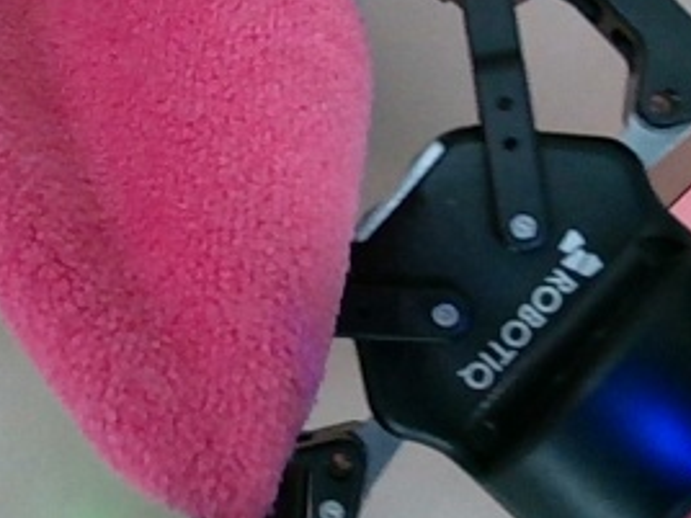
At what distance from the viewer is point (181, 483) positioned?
13.7 cm

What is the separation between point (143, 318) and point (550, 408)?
0.09m

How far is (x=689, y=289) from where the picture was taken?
19.7cm

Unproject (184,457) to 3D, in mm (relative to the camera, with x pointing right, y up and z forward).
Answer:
(-22, -26, 138)

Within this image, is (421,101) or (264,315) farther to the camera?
(421,101)

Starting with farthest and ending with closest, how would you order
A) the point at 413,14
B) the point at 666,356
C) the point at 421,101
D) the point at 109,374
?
1. the point at 421,101
2. the point at 413,14
3. the point at 666,356
4. the point at 109,374

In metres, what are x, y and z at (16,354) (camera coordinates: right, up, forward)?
(-0.207, -0.059, 0.632)

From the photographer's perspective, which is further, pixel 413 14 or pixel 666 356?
pixel 413 14

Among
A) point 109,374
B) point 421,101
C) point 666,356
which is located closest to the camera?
point 109,374

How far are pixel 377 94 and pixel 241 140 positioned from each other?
0.45 meters

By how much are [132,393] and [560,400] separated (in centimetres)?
9.2

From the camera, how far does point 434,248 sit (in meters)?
0.21

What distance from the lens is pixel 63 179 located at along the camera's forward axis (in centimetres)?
14.9

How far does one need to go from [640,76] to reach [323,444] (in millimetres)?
107

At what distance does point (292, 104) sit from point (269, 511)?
6.2 cm

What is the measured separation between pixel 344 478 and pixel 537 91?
0.47 m

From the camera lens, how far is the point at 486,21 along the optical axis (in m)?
0.20

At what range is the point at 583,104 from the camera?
675 millimetres

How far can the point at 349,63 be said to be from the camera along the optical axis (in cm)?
16.7

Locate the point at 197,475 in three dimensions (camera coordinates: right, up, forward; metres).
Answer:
(-0.020, -0.029, 0.137)

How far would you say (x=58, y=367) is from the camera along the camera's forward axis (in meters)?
0.14

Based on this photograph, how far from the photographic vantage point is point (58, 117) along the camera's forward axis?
0.508ft
